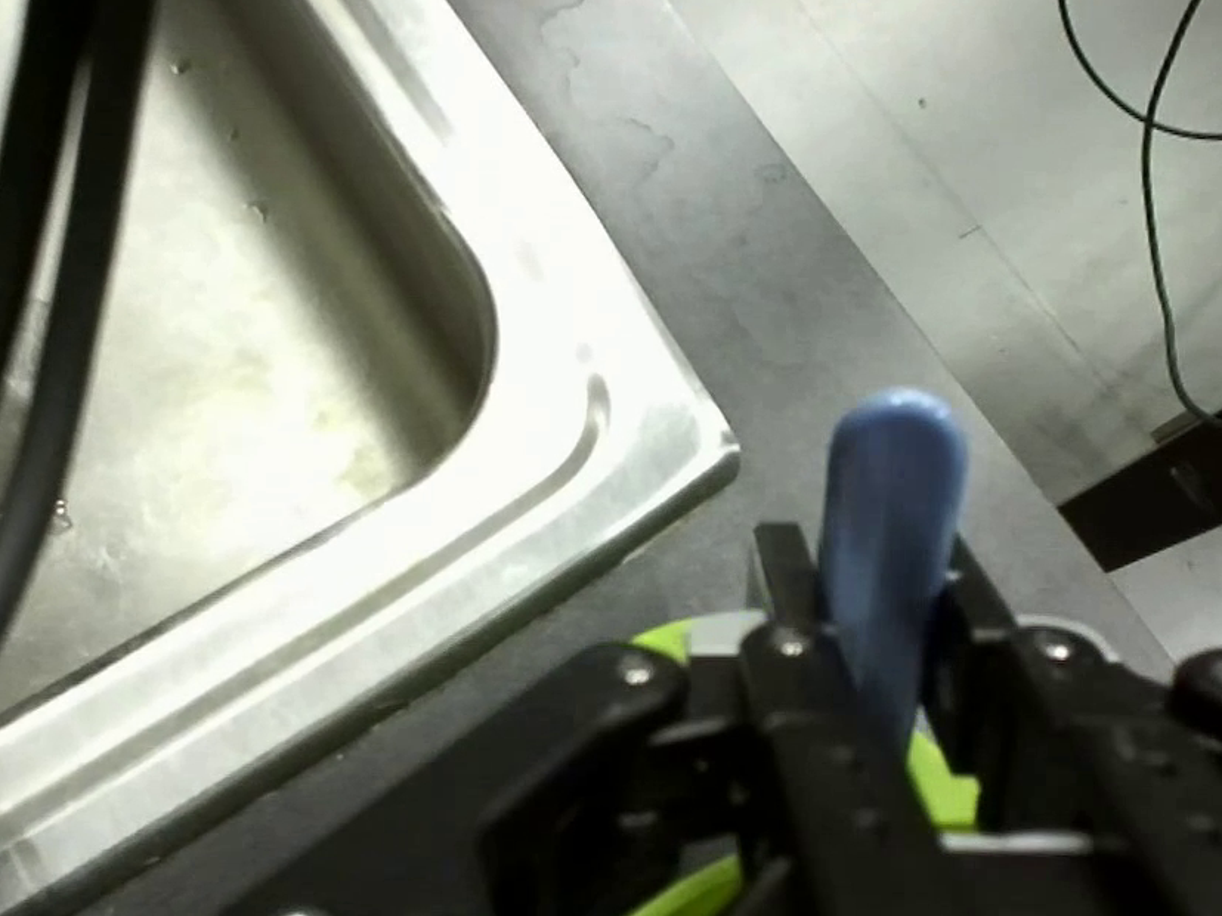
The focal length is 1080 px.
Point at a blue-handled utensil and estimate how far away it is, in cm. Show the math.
Location: (893, 477)
Edge pixels: (819, 557), (945, 574)
Span in pixels = √((945 − 819)² + (574 − 557)²) = 127 px
Physical span ≈ 1.7 cm
Distance = focal length × physical span ÷ span in pixels = 1080 × 1.7 ÷ 127 = 14.5 cm
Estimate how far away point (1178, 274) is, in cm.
137.3
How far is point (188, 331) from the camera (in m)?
0.408
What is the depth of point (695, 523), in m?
0.277
